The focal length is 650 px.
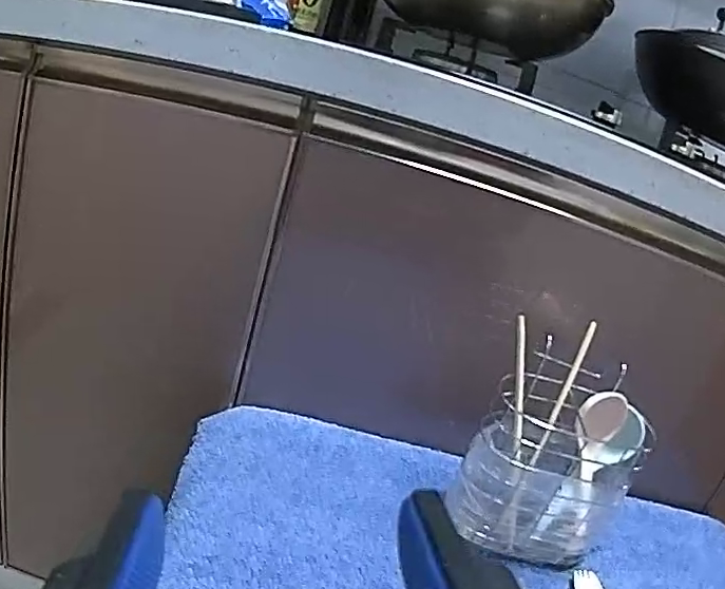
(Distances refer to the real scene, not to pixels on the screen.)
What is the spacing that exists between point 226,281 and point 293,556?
0.254m

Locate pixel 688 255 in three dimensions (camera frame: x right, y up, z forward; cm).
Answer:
(31.0, 3.9, 55.9)

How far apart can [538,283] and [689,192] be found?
0.167 m

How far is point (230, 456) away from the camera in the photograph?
525mm

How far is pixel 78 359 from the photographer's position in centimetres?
60.3

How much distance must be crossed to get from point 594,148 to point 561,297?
13.9 cm

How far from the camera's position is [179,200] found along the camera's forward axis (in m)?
0.549

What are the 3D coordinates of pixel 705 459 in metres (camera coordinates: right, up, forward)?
(0.391, -0.177, 0.640)

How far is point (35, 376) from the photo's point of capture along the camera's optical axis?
1.999 ft

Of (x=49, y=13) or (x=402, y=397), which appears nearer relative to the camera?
(x=49, y=13)

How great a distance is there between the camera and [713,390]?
0.608 m

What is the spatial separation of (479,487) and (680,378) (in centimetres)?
27.1

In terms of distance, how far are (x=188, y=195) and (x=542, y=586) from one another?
44.6 cm

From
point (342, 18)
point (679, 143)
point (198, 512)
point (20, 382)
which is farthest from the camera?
point (342, 18)

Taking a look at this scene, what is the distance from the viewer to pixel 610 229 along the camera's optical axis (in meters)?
0.552

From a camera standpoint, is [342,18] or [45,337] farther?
[342,18]

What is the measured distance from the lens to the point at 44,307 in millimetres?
583

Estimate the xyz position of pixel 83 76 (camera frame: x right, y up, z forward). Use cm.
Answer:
(-23.8, 19.5, 50.9)

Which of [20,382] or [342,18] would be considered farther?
[342,18]

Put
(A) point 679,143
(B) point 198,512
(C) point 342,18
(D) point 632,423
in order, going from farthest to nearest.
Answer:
(C) point 342,18
(A) point 679,143
(D) point 632,423
(B) point 198,512

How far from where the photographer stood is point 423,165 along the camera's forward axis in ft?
1.762

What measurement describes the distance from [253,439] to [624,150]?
1.349ft

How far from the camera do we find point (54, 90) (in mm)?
512
